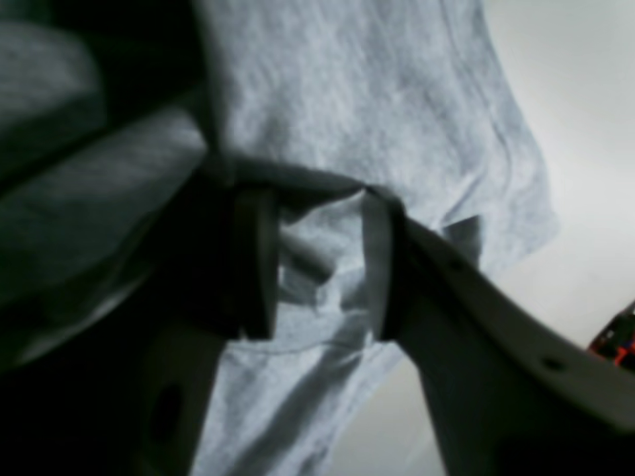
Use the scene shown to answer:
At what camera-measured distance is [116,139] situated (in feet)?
0.27

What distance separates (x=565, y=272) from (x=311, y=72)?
350 mm

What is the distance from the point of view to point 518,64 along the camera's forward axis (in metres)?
0.17

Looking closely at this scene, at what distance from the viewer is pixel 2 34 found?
0.07 m

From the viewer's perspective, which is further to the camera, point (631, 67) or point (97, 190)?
point (631, 67)

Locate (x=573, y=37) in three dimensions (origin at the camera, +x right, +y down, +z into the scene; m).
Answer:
(0.136, -0.107, 0.190)

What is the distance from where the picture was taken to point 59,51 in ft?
0.25

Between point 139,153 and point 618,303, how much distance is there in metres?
0.66

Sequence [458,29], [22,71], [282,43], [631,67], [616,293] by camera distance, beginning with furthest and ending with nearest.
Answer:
[616,293], [631,67], [458,29], [282,43], [22,71]

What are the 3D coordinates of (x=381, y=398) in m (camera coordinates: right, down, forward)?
(0.043, 0.107, 0.241)

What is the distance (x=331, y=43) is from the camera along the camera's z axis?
10.6cm

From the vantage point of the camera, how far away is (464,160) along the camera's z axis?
14.7 cm

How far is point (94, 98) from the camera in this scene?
0.08m

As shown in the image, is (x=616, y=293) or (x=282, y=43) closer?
(x=282, y=43)

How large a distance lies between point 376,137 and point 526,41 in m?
0.11

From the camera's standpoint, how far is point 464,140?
14.6 cm

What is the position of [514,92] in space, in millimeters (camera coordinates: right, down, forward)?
(98, -72, 179)

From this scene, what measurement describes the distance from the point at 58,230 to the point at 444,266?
0.284 feet

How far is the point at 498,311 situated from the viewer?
6.6cm

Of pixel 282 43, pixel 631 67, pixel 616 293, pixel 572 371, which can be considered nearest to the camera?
pixel 572 371

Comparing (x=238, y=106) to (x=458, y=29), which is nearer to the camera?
(x=238, y=106)

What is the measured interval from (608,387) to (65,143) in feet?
0.35

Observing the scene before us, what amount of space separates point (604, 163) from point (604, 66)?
0.319 ft
